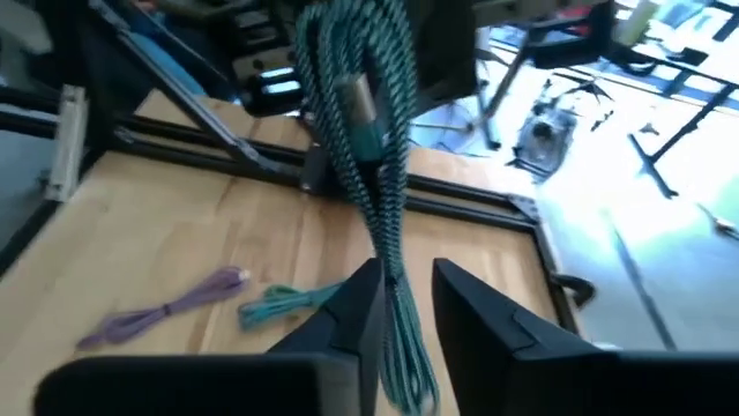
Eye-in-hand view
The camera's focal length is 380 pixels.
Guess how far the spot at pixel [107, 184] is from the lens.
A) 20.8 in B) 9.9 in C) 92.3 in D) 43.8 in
A
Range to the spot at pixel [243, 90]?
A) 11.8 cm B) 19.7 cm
B
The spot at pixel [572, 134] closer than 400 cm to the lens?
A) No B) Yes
B
